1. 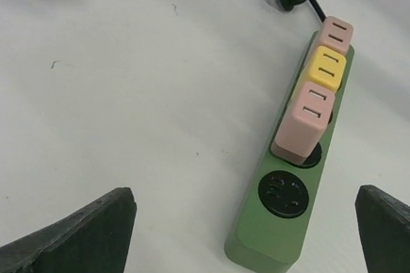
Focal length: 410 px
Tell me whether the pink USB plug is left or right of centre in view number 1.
Right

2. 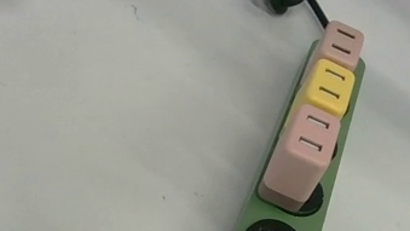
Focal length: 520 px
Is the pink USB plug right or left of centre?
Right

